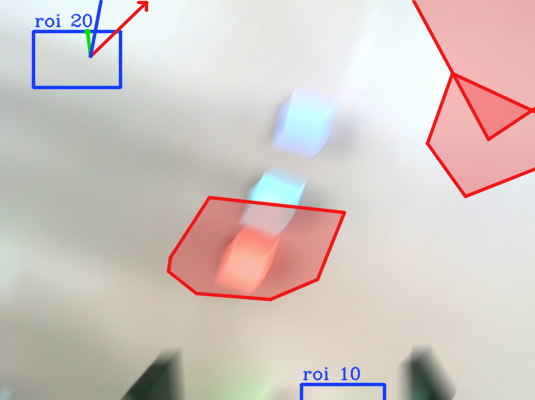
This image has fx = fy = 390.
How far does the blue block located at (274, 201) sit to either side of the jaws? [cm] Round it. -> 5 cm to the left
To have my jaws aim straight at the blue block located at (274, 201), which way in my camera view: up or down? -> up
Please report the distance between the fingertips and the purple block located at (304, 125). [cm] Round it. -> around 43 cm
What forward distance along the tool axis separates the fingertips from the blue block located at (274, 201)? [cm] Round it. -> around 43 cm
